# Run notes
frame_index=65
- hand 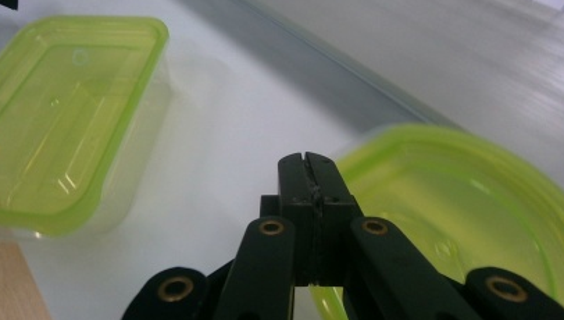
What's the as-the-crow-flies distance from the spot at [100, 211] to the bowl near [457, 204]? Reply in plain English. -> approx 222 mm
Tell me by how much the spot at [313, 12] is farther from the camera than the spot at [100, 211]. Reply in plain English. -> About 64 mm.
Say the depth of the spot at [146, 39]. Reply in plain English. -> 201 mm or so.
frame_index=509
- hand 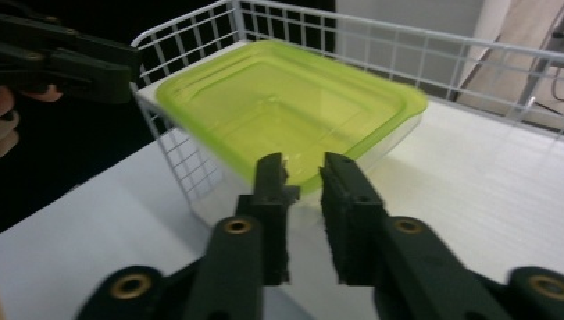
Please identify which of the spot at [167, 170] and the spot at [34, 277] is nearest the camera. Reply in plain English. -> The spot at [34, 277] sits closer.
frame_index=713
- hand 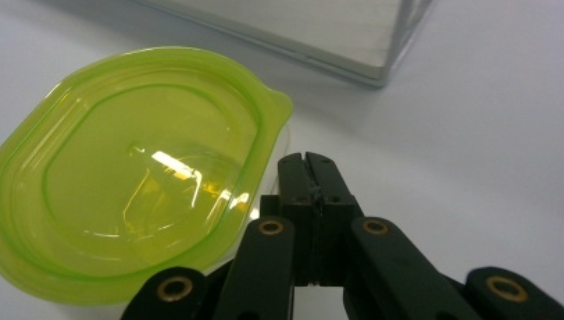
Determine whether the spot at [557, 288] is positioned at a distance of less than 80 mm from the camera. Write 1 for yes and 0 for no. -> 0
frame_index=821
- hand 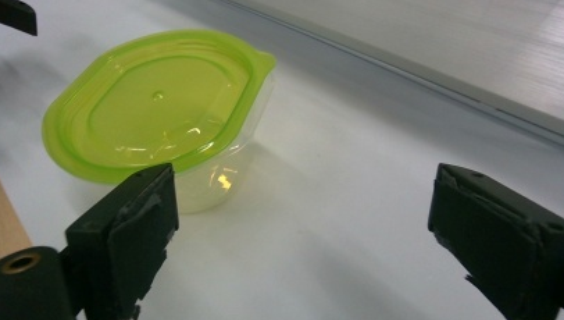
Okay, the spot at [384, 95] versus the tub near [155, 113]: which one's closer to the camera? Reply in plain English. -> The tub near [155, 113] is closest.
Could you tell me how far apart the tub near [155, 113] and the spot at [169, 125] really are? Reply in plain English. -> Best guess: 13 mm.
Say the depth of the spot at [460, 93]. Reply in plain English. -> 200 mm or so.
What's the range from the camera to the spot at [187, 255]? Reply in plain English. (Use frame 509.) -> 397 mm, roughly.
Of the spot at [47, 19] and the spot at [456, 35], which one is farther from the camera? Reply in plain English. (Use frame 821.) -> The spot at [47, 19] is the farther one.
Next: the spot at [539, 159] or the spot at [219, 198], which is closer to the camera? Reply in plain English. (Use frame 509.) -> Pretty sure it's the spot at [539, 159].
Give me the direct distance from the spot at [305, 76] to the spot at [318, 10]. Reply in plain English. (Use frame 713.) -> Approximately 53 mm.
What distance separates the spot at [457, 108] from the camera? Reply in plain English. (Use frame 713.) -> 182 mm, roughly.
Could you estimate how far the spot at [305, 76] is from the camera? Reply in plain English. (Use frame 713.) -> The camera is 207 mm from the spot at [305, 76].
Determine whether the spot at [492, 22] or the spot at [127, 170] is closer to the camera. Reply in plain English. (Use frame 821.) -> The spot at [127, 170] is nearer the lens.
